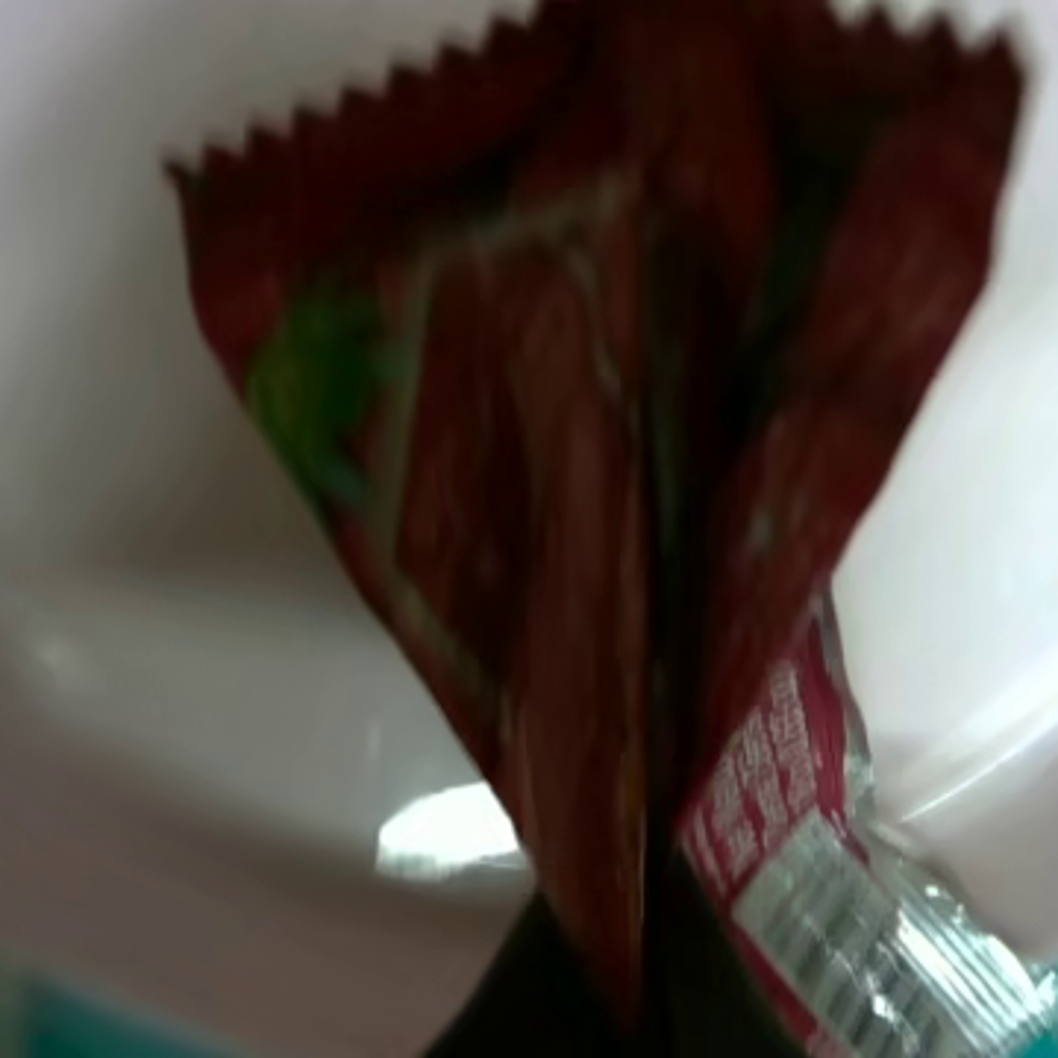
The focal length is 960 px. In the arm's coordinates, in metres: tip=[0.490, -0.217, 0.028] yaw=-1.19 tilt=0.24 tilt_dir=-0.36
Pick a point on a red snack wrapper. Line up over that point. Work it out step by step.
Red snack wrapper: pixel (592, 274)
Where the gripper would land: (589, 770)
Offset right in the picture ≈ -0.002 m
Offset up in the picture ≈ 0.057 m
Picture right, in the arm's axes = (cos(yaw), sin(yaw)) = (cos(-1.19), sin(-1.19)) = (0.372, -0.928)
Picture up, in the arm's axes = (-sin(yaw), cos(yaw)) = (0.928, 0.372)
Move = offset right * picture right + offset up * picture up = -0.002 * (0.372, -0.928) + 0.057 * (0.928, 0.372) = (0.052, 0.023) m
Target = tip + move = (0.490, -0.217) + (0.052, 0.023) = (0.542, -0.194) m
Length of the move = sqrt(0.052^2 + 0.023^2) = 0.057 m
Lined up to begin with (within 0.02 m)? 0.057 >= 0.02, so no
